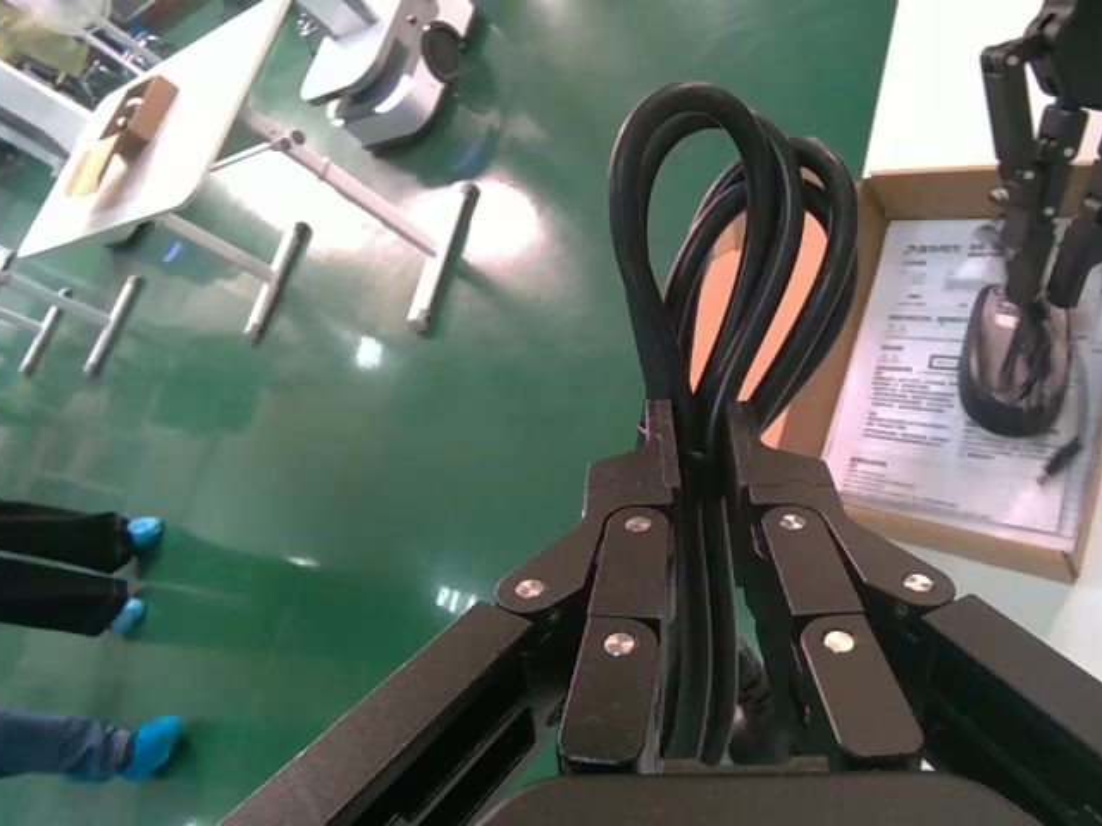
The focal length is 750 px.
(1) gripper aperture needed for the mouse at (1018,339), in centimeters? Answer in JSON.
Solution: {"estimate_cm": 5.9}
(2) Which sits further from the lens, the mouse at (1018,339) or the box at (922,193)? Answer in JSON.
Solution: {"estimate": "box"}
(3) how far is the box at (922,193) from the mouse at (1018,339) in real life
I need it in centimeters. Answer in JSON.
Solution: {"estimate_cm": 15.1}
